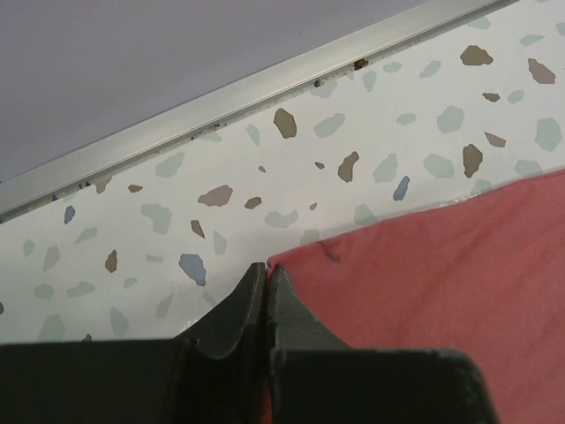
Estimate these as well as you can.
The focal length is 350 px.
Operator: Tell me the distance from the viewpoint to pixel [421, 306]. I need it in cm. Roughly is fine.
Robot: Approximately 18 centimetres.
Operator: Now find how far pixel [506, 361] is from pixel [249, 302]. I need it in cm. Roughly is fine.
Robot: Close to 15 centimetres.
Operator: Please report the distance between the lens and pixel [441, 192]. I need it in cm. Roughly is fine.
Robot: I'd say 20 centimetres.
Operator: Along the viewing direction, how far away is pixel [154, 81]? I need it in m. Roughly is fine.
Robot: I'd estimate 0.20 metres.
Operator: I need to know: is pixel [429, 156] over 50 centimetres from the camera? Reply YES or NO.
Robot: NO
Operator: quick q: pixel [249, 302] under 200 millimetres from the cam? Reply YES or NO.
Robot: YES
